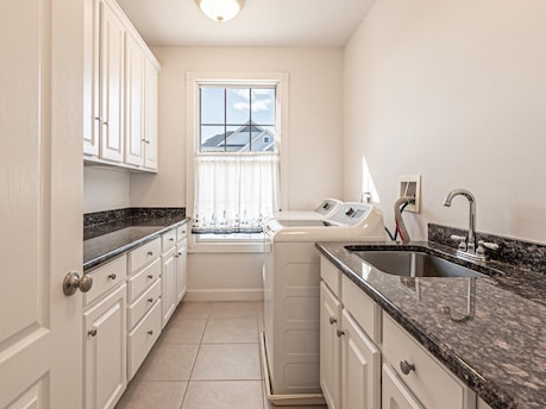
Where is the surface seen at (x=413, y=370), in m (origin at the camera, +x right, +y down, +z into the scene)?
(0.32, 0.38, 0.76)

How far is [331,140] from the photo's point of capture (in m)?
3.20

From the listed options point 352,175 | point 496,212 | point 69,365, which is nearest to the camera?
point 69,365

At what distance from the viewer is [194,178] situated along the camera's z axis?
3107mm

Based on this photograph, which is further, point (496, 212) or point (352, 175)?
point (352, 175)

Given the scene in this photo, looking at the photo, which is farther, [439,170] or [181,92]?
[181,92]

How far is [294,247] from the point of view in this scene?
1.73m

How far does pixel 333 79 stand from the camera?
125 inches

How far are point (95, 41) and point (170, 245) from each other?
1504 millimetres

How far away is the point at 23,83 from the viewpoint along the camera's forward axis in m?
0.60

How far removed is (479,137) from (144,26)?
8.79ft

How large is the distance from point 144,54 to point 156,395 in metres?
2.47

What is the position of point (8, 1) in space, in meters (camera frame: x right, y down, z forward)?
(-0.51, -0.39, 0.55)

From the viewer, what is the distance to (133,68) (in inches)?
90.0

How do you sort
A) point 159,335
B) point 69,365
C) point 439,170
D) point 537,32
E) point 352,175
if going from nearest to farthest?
point 69,365 < point 537,32 < point 439,170 < point 159,335 < point 352,175

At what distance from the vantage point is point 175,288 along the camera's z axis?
2.64 meters

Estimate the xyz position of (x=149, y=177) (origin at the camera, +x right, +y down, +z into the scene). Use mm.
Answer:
(-1247, -275, 3065)

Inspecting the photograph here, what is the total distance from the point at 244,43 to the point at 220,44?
237 millimetres

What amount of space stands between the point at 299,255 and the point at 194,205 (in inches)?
66.3

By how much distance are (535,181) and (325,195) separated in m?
2.14

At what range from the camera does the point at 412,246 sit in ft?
5.14

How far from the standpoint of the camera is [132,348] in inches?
66.5
